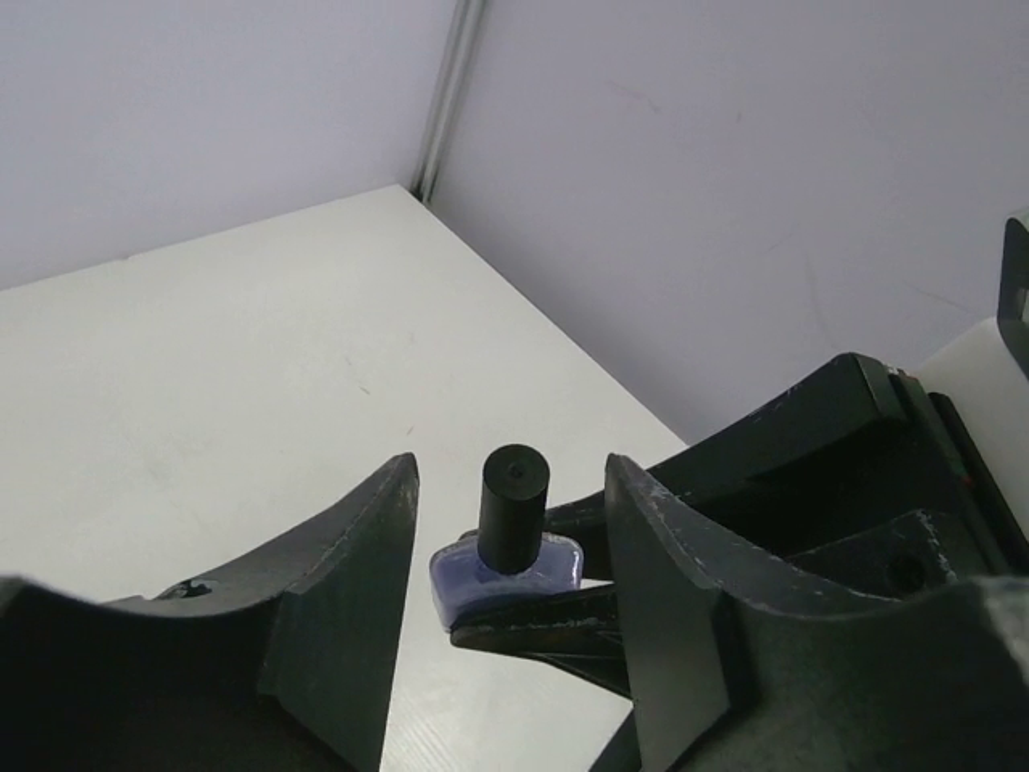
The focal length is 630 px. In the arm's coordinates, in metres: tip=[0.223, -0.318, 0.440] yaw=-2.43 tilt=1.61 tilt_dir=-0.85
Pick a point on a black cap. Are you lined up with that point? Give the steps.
Black cap: pixel (516, 473)
Where the gripper would land if it went straight down: (510, 468)
Offset right in the image: about -0.001 m
Offset up in the image: about -0.009 m
Image right, in the arm's axes = (cos(yaw), sin(yaw)) = (cos(-2.43), sin(-2.43)) = (-0.757, -0.653)
Image up, in the arm's axes = (-sin(yaw), cos(yaw)) = (0.653, -0.757)
Move = offset right * image right + offset up * image up = -0.001 * (-0.757, -0.653) + (-0.009) * (0.653, -0.757) = (-0.005, 0.007) m
Goal = tip + move = (0.223, -0.318) + (-0.005, 0.007) = (0.218, -0.311) m
Length of the move = sqrt((-0.005)^2 + 0.007^2) = 0.009 m
Lined up (within 0.02 m)? 0.009 < 0.02, so yes
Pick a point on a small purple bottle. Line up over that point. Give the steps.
Small purple bottle: pixel (508, 562)
Where the gripper would land if it went straight down: (510, 468)
Offset right in the image: about 0.006 m
Offset up in the image: about -0.013 m
Image right, in the arm's axes = (cos(yaw), sin(yaw)) = (cos(-2.43), sin(-2.43)) = (-0.757, -0.653)
Image up, in the arm's axes = (-sin(yaw), cos(yaw)) = (0.653, -0.757)
Move = offset right * image right + offset up * image up = 0.006 * (-0.757, -0.653) + (-0.013) * (0.653, -0.757) = (-0.013, 0.006) m
Goal = tip + move = (0.223, -0.318) + (-0.013, 0.006) = (0.210, -0.312) m
Length of the move = sqrt((-0.013)^2 + 0.006^2) = 0.014 m
Lined up already (within 0.02 m)? 0.014 < 0.02, so yes
